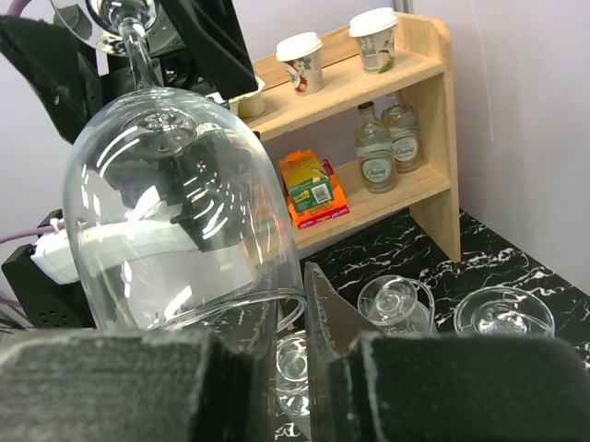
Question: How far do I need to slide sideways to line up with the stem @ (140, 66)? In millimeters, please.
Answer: left 96mm

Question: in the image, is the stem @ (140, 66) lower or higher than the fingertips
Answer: higher

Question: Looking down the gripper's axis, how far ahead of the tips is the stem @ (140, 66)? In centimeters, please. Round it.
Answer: about 14cm

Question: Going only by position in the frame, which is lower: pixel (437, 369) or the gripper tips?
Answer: pixel (437, 369)

